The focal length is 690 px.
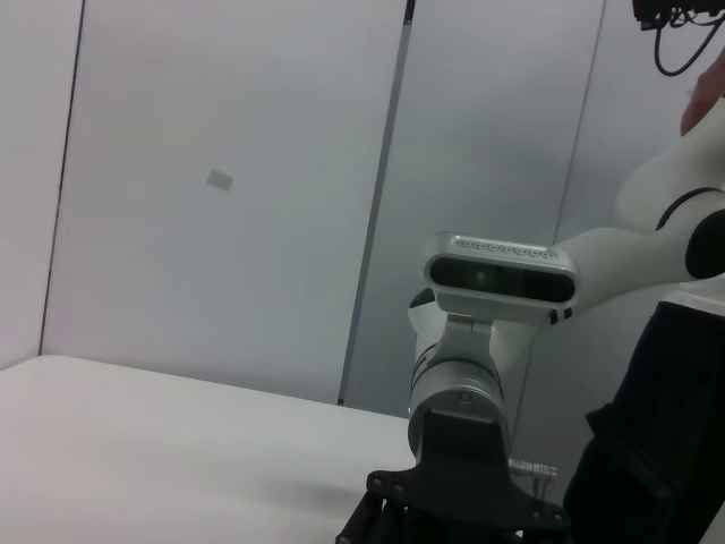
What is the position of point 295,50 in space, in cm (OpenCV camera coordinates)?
(-7.5, -28.2, 87.0)

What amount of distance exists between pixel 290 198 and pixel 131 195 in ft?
0.648

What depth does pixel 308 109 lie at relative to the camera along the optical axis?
2.899ft

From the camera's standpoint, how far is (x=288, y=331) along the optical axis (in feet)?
3.037

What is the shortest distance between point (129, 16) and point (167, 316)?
372 mm

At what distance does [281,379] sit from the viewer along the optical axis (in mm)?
935

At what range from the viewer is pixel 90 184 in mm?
859

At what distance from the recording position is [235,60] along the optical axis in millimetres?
861

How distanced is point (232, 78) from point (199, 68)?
4.1 centimetres

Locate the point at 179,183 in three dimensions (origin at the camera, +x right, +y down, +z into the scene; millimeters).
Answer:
(-221, -117, 875)

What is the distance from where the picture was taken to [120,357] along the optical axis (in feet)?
2.958

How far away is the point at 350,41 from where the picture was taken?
879mm

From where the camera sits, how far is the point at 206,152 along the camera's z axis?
0.873 meters

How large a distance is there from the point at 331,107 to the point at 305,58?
6.7 centimetres

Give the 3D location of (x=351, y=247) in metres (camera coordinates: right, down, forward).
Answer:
(-0.004, -0.037, 0.921)

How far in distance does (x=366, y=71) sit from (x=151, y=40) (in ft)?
0.874

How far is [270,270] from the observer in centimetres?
90.8

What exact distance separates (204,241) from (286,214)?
4.35 inches
